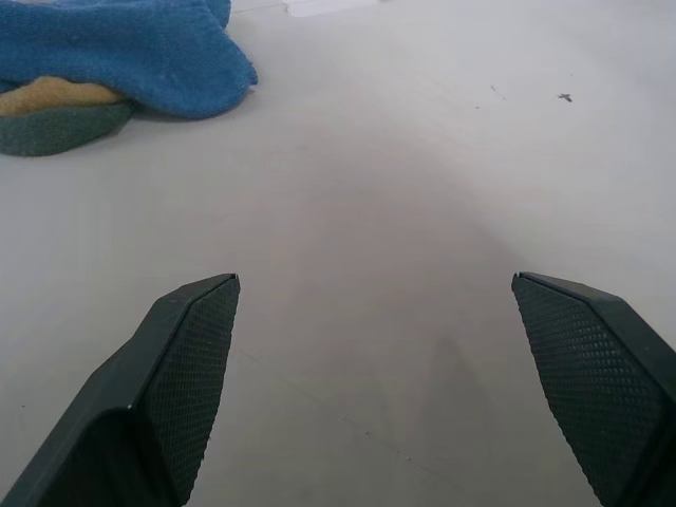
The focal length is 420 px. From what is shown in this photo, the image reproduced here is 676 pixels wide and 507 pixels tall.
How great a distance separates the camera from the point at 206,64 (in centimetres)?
19.9

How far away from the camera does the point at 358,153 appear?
17.4 cm

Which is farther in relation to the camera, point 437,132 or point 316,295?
point 437,132

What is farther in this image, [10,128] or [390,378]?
[10,128]

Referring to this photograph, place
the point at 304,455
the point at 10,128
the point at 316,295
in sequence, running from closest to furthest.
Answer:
the point at 304,455, the point at 316,295, the point at 10,128

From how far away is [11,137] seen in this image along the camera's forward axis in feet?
0.57

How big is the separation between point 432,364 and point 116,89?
0.585 ft

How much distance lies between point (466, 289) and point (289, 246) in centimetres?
5.8

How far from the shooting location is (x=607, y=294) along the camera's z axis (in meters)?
0.08

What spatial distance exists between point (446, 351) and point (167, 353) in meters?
0.08

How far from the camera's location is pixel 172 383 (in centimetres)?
6.4

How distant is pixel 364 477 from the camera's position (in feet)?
0.31

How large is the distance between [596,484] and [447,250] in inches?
3.18

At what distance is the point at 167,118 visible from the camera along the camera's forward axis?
19.1cm

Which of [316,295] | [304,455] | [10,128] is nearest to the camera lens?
[304,455]

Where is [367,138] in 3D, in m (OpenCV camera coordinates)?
(0.013, -0.051, 0.181)

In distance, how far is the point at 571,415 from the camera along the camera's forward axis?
77mm

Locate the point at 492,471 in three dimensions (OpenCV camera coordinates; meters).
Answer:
(0.034, 0.048, 0.091)

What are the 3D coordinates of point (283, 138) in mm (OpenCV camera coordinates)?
(-23, -51, 181)

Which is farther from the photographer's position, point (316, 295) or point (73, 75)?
point (73, 75)

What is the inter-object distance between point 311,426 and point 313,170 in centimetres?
10.1

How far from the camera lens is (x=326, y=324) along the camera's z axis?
11.9cm
